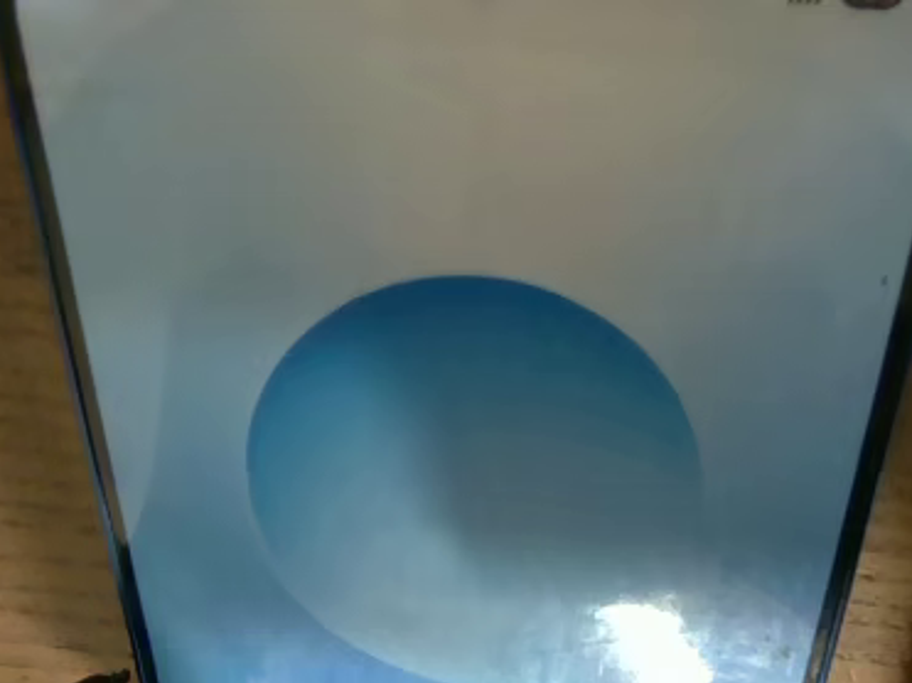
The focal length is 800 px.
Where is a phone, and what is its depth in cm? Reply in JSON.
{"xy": [490, 249], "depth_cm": 6.7}
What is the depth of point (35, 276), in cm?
7.5
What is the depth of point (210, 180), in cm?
6.5
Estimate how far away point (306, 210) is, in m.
0.07
